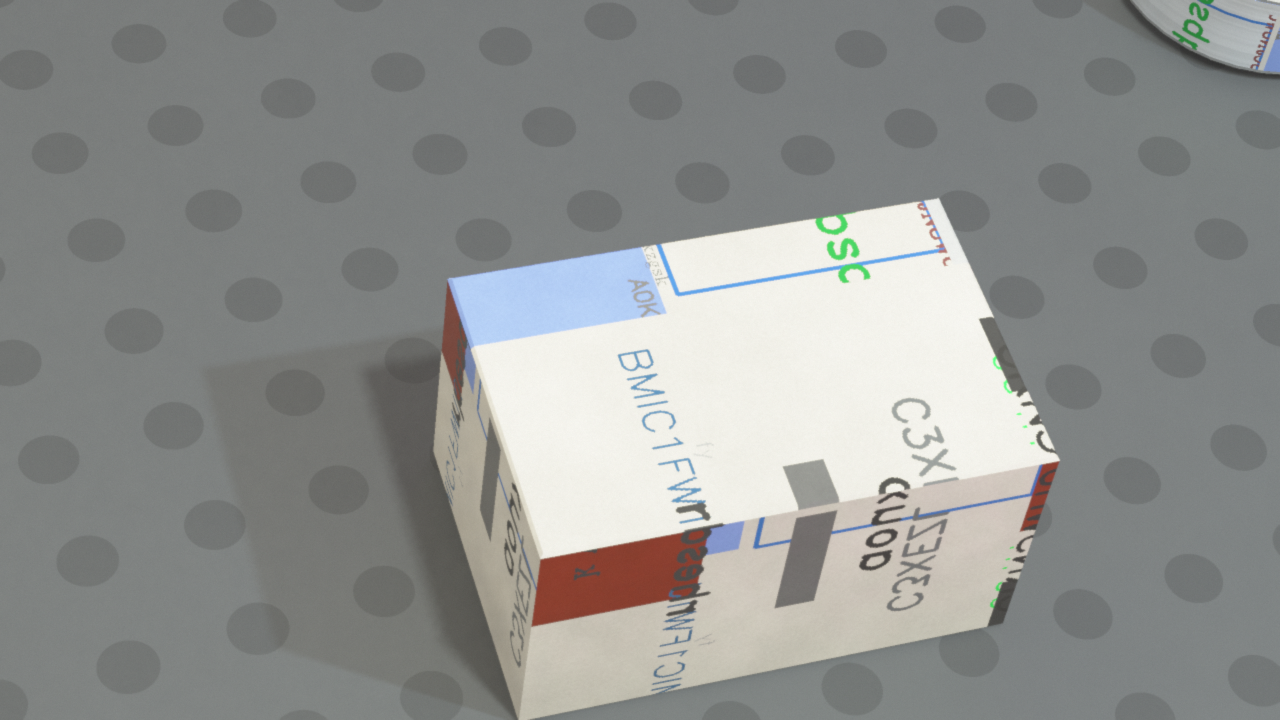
Prompt: Can you tell how far the surface at (890, 464) is from the camera?
[A] 27.3 cm
[B] 68.2 cm
[C] 43.1 cm
[D] 107.9 cm
Response: B

Prompt: What depth does the camera see the box @ (734, 454) at?
[A] 68.0 cm
[B] 39.0 cm
Response: A

Prompt: Identify the one closer to the camera: the surface at (1090, 144) or the surface at (614, 449).
[A] the surface at (1090, 144)
[B] the surface at (614, 449)
Response: B

Prompt: Depth of the surface at (312, 595) from the viewer?
[A] 118.4 cm
[B] 72.6 cm
[C] 193.2 cm
Response: B

Prompt: Estimate, in the real 3D scene, the distance from the surface at (312, 595) to the surface at (230, 476).
[A] 8.6 cm
[B] 18.5 cm
[C] 1.8 cm
[D] 4.0 cm
Response: D

Prompt: I want to know how far the surface at (891, 284) is from the camera.
[A] 71.5 cm
[B] 112.4 cm
[C] 176.8 cm
Response: A

Prompt: distance from camera to the surface at (230, 476)?
[A] 169.9 cm
[B] 112.5 cm
[C] 49.3 cm
[D] 74.5 cm
Response: D

Prompt: What's the range from the camera to the surface at (649, 536)?
[A] 7.3 cm
[B] 31.9 cm
[C] 15.3 cm
[D] 66.4 cm
Response: D

